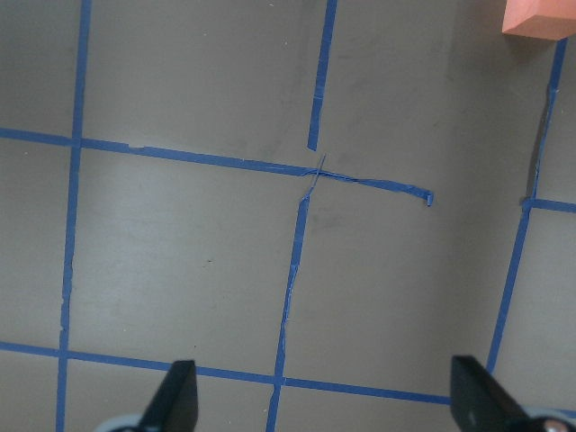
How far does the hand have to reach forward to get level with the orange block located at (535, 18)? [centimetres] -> 23.4 cm
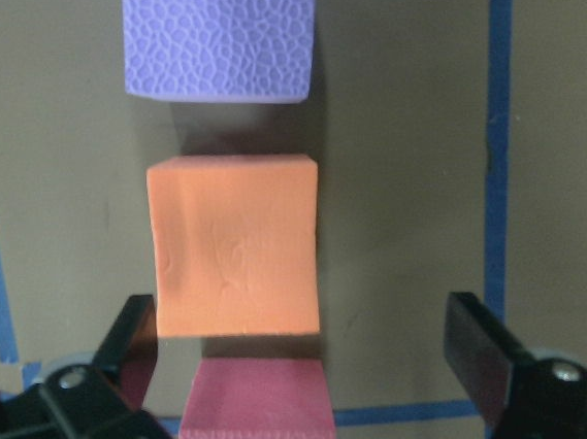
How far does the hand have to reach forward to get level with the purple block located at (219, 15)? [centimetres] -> 0.9 cm
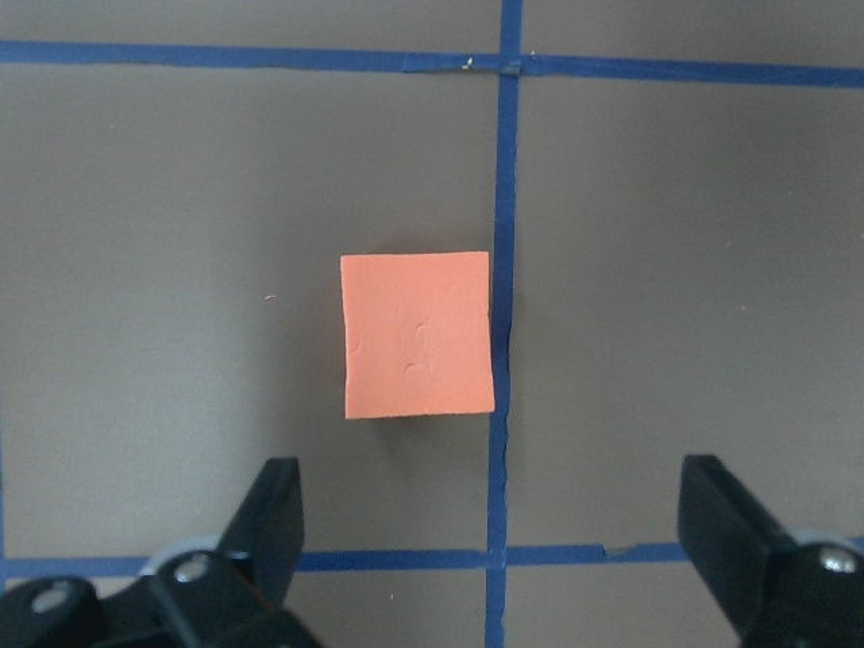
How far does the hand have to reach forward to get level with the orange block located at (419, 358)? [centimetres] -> 8.5 cm
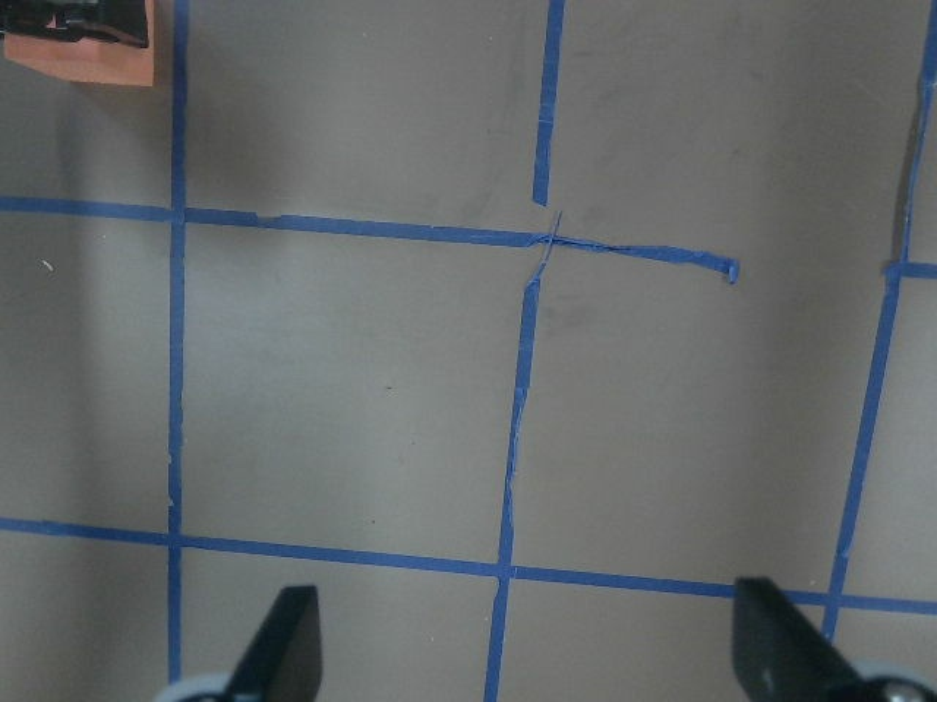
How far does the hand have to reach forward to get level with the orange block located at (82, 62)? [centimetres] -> 25.6 cm
